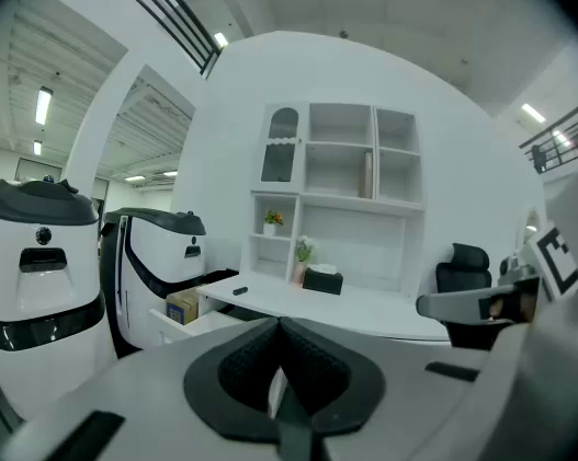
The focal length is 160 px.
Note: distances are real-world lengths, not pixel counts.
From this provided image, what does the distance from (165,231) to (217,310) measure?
52.0 centimetres

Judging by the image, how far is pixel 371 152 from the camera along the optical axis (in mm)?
859

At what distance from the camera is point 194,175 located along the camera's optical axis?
1385mm

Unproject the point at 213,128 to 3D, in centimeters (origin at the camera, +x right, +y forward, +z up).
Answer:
(-72.1, 139.2, 100.8)

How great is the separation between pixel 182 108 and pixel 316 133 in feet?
5.047

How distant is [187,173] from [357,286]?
175.9cm

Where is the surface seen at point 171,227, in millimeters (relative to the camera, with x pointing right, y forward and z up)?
(-658, 807, 27)

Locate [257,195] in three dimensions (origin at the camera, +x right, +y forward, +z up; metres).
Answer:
(-0.188, 0.964, 0.211)

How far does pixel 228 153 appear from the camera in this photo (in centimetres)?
131.9

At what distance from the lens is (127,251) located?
2.230ft

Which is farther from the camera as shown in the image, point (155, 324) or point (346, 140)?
point (346, 140)

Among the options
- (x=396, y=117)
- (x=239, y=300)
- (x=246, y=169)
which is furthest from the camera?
(x=246, y=169)

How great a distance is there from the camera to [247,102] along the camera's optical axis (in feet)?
4.380

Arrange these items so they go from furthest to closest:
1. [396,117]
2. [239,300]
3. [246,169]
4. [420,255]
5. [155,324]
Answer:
[246,169] → [396,117] → [420,255] → [239,300] → [155,324]

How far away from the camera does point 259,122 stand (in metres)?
1.283

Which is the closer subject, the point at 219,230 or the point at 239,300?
the point at 239,300

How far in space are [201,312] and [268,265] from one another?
595mm

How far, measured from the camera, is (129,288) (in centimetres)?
64.2

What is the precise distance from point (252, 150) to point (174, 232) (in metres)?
0.880

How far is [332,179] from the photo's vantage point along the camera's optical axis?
110.7 centimetres

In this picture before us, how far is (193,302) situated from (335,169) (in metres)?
1.148

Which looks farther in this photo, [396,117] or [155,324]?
[396,117]

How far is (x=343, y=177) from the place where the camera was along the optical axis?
1091 mm
